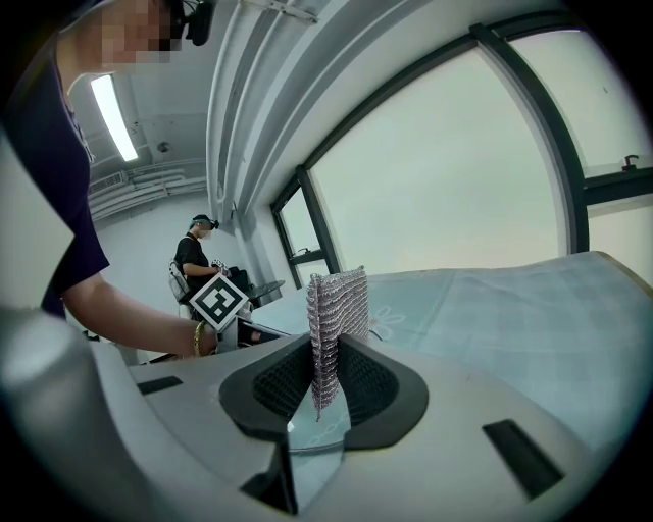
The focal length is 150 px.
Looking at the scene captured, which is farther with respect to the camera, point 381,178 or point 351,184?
point 351,184

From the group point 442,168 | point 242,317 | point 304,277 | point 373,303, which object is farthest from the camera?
point 304,277

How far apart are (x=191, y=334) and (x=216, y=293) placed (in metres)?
0.087

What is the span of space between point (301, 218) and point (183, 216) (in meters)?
2.363

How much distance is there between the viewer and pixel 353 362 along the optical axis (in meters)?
0.082

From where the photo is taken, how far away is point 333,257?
1.469m

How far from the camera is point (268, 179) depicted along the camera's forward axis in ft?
4.776

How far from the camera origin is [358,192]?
109.1 centimetres

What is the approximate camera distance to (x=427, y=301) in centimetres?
36.7

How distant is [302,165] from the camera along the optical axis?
1.387 m

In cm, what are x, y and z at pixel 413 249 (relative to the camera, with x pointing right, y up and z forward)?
(56.7, 7.0, 90.1)

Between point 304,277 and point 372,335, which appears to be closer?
point 372,335

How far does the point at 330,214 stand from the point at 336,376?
1415 mm

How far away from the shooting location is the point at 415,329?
28.2 centimetres

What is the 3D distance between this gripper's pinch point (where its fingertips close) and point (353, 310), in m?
0.033

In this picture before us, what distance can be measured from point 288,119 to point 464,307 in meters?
1.452

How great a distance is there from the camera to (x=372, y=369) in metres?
0.067

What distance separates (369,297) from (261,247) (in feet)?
6.646

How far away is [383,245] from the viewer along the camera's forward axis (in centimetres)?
107.5

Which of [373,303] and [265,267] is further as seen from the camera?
[265,267]

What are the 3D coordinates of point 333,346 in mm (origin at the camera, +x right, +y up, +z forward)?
(6, -58, 96)

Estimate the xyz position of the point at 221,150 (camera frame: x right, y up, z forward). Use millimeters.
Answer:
(-958, 1028, 1101)

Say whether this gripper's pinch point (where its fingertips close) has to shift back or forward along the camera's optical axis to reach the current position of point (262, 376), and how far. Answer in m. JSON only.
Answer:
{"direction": "back", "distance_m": 0.050}

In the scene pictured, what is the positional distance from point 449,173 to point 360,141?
2.100ft

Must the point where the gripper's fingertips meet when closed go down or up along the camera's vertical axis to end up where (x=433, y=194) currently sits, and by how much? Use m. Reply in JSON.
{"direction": "up", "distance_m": 0.417}

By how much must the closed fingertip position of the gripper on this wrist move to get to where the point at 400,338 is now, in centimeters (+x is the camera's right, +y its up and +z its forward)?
(16.1, -10.7, 16.9)

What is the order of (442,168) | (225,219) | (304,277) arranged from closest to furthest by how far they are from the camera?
(442,168) → (304,277) → (225,219)
